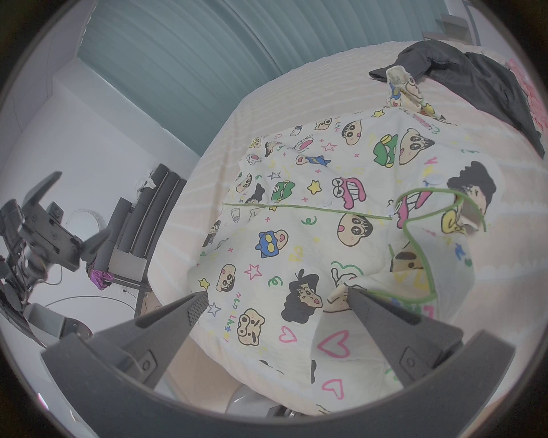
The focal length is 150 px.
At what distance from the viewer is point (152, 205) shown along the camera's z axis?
150.9 cm

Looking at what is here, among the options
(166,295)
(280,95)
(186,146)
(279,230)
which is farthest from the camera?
(186,146)

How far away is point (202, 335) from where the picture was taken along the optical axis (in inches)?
8.35

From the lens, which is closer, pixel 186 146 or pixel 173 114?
pixel 173 114

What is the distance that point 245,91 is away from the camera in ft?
3.774

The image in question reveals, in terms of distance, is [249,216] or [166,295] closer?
[249,216]

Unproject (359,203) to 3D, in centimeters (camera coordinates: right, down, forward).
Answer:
(10.3, -1.9, 16.2)

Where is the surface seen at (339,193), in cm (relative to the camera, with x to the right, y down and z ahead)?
(8.6, -3.4, 18.1)

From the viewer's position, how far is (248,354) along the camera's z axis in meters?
0.151

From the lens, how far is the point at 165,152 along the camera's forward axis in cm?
165.5

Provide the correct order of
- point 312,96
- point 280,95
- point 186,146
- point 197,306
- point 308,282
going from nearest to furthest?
point 197,306
point 308,282
point 312,96
point 280,95
point 186,146

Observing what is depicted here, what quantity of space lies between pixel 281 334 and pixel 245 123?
0.709 m

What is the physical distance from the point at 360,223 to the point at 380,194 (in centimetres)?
4.4

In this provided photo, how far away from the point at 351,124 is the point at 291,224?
211 millimetres

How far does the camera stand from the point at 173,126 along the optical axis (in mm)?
1565

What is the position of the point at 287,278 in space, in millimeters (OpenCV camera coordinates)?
(17, 73, 175)

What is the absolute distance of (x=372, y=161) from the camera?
175mm

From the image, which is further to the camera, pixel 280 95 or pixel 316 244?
pixel 280 95

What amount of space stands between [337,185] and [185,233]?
42.5 centimetres

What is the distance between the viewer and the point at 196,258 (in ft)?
1.018

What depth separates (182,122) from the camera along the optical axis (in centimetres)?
150.5

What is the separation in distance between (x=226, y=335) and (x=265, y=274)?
0.374ft

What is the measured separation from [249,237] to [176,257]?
30.0 centimetres
